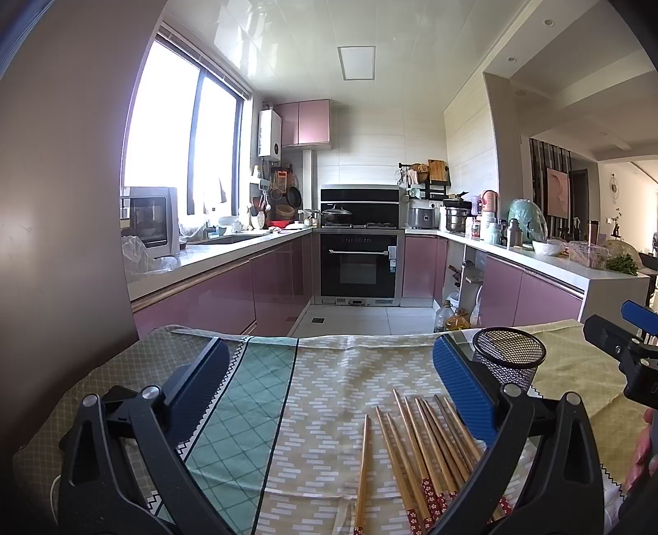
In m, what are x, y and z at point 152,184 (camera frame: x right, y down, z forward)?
(-1.063, -0.490, 1.180)

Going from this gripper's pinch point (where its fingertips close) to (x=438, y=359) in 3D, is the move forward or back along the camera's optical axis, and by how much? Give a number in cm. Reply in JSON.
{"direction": "back", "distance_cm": 2.8}

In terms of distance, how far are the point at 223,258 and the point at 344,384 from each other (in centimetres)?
75.7

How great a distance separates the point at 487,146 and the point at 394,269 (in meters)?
1.476

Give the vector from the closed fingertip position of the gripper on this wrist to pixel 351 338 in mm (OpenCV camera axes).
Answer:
(35, 86, 285)

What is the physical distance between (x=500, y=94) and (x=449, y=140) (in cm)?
115.4

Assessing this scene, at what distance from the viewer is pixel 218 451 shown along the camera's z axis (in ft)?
0.608

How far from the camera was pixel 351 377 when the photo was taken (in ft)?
1.063

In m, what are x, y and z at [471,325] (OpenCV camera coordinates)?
(0.986, 0.414, 1.546)

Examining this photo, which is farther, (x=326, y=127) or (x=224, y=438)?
(x=326, y=127)

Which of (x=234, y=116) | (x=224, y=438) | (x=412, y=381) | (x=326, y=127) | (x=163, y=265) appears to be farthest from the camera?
(x=326, y=127)

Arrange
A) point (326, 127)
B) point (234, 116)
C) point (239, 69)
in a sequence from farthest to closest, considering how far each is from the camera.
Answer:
1. point (326, 127)
2. point (234, 116)
3. point (239, 69)

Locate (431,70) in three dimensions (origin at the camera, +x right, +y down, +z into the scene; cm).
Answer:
(90.9, -175.8, 163.9)

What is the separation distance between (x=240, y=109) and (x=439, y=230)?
94.08 inches

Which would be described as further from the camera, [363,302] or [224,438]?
[363,302]

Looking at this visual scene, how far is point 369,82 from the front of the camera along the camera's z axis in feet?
6.609

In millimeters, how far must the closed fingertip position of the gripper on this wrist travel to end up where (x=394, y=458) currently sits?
171

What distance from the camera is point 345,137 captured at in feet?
9.092

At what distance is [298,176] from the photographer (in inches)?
115.12

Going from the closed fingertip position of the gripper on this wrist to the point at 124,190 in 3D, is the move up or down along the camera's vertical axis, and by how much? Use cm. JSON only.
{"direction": "up", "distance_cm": 26.6}

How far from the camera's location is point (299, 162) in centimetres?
287.5

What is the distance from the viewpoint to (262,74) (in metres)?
1.803

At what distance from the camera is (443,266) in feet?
7.272

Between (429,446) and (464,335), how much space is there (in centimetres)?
26.2

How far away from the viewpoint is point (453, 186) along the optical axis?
2.561m

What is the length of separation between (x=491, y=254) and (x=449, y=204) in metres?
0.966
